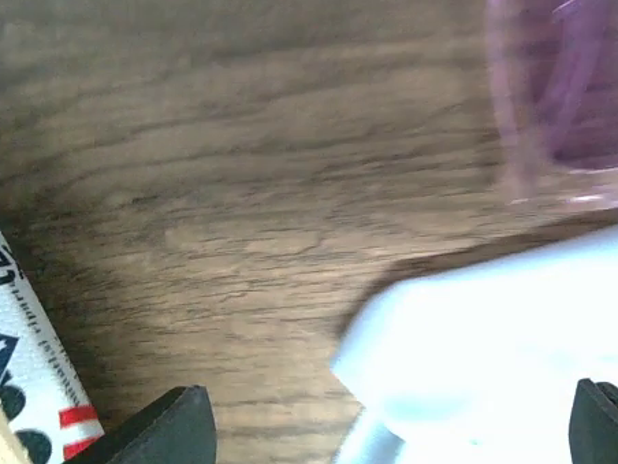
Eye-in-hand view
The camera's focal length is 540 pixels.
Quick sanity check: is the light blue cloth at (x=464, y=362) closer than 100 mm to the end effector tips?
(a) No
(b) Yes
(b) Yes
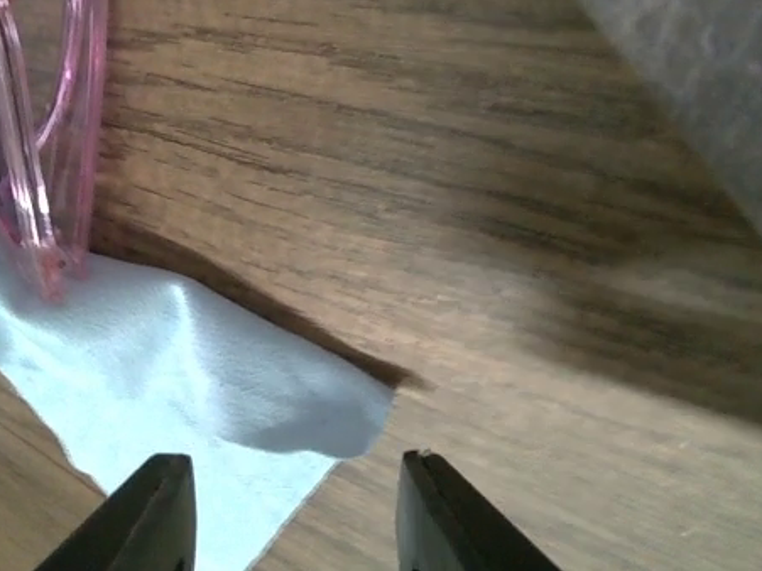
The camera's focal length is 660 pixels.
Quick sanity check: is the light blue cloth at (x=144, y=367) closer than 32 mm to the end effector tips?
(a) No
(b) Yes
(a) No
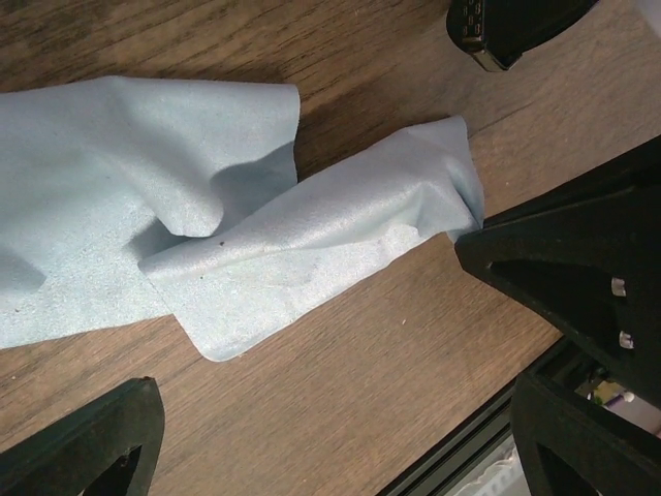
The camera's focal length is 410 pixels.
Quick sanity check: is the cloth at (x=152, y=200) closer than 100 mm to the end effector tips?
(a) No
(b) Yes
(b) Yes
